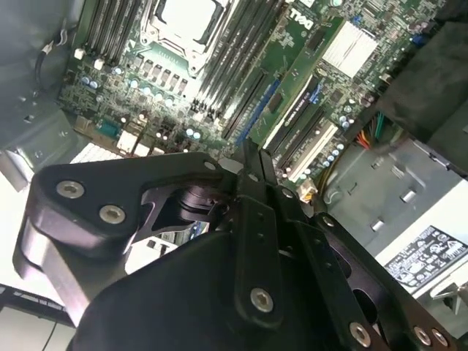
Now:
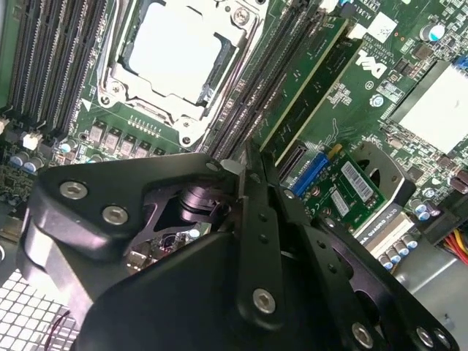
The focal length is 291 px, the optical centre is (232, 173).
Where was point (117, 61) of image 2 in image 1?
[154, 15]
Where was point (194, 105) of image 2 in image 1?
[199, 44]
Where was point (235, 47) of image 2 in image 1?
[223, 8]
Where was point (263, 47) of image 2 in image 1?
[240, 9]
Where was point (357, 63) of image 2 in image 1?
[296, 19]
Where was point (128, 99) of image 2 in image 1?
[159, 39]
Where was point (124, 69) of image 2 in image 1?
[158, 19]
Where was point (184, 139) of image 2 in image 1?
[192, 68]
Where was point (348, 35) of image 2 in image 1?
[285, 0]
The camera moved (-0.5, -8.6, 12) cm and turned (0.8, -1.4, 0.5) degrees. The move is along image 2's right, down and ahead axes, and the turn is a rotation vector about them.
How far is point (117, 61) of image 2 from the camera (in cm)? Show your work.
In image 1: (154, 15)
Lens distortion: small
Without the rotation = (154, 15) rotated by (-0.8, 1.4, -0.5) degrees = (161, 22)
Parallax in x = 161 - 117 = 44 px
Pixels from centre = 161 - 232 = -71 px
Depth = (focal length · move right - pixels from centre · move ahead) / parallax = (291 · (-0.5) - (-71) · 12) / 44 = (-145.5 - (-852)) / 44 = 706.5 / 44 = 16.1 cm
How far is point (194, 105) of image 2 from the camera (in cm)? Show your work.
In image 1: (199, 44)
Lens distortion: small
Without the rotation = (199, 44) rotated by (-0.8, 1.4, -0.5) degrees = (205, 49)
Parallax in y = 49 - 105 = -56 px
Pixels from centre = 49 - 173 = -124 px
Depth = (focal length · move down - pixels from centre · move ahead) / parallax = (291 · (-8.6) - (-124) · 12) / (-56) = (-2502.6 - (-1488)) / (-56) = -1014.6 / (-56) = 18.1 cm
